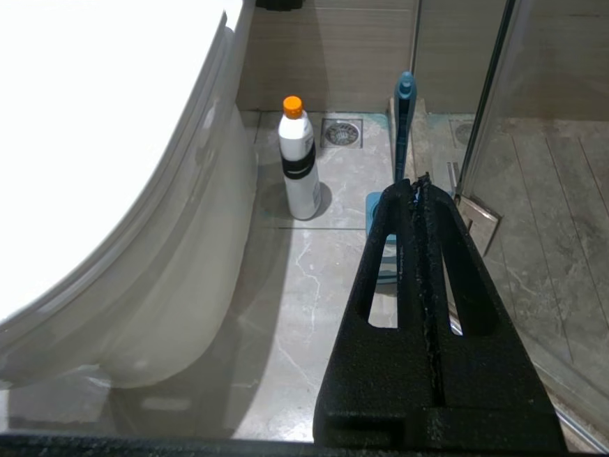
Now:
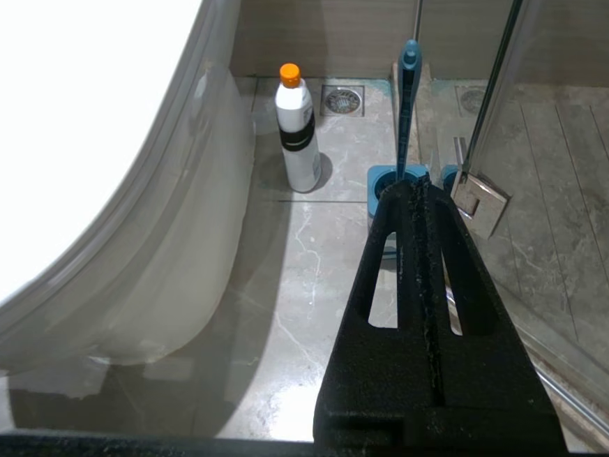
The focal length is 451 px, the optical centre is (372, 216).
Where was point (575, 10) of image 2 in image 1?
[561, 49]
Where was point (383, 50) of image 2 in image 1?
[380, 86]
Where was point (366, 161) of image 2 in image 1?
[364, 190]
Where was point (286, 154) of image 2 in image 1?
[287, 182]
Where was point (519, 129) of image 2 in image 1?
[512, 158]
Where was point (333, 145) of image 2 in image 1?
[332, 175]
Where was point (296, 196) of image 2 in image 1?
[296, 223]
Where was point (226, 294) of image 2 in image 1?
[227, 319]
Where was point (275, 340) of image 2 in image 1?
[275, 365]
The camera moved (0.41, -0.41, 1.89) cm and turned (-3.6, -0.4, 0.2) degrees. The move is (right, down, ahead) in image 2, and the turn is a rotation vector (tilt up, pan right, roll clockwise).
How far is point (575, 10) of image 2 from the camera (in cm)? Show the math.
Same point in image 1: (561, 49)
Lens distortion: small
With the camera's turn undone = (561, 49) rotated by (3.6, 0.4, -0.2) degrees = (569, 15)
Shift in x = 569 − 575 = -6 px, too small to triangulate
Estimated depth ≈ 32.0 cm
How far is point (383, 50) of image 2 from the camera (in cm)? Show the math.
Same point in image 1: (380, 86)
Lens distortion: small
With the camera's turn undone = (380, 86) rotated by (3.6, 0.4, -0.2) degrees = (383, 55)
Shift in y = 55 − 50 = 5 px, too small to triangulate
Estimated depth ≈ 94.3 cm
